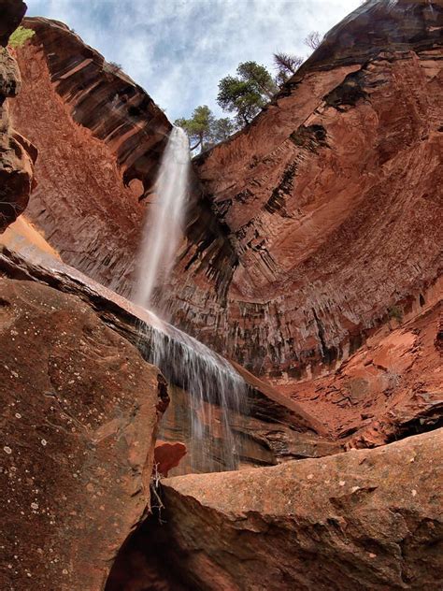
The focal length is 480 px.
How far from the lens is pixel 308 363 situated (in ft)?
55.3

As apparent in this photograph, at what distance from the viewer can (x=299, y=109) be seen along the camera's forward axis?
17344 mm

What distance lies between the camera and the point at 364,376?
14289mm

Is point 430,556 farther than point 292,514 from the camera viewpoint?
No

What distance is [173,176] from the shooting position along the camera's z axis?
18.2 metres

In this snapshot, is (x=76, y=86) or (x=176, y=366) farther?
(x=76, y=86)

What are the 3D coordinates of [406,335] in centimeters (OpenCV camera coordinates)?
(542, 117, 1395)

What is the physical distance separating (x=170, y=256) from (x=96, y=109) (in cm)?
569

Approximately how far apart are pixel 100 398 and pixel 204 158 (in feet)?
53.8

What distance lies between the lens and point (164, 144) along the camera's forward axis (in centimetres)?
1778

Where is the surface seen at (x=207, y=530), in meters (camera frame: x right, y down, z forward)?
(-0.12, 1.92, 3.89)

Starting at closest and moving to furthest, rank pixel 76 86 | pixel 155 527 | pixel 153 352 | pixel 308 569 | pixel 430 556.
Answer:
pixel 430 556, pixel 308 569, pixel 155 527, pixel 153 352, pixel 76 86

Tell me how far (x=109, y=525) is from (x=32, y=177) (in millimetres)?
6853

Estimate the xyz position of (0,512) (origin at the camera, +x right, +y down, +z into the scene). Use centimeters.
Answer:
(-144, 141, 309)

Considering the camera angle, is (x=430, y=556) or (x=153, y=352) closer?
(x=430, y=556)

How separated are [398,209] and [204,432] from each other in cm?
1087

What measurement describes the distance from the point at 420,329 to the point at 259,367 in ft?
19.3

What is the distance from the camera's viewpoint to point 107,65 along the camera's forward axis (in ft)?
54.1

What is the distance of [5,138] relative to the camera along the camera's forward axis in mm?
8078

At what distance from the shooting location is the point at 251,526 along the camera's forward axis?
11.7 feet

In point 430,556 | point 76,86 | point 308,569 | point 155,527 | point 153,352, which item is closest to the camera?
point 430,556

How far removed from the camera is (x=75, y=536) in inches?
131

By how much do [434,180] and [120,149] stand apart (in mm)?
10825
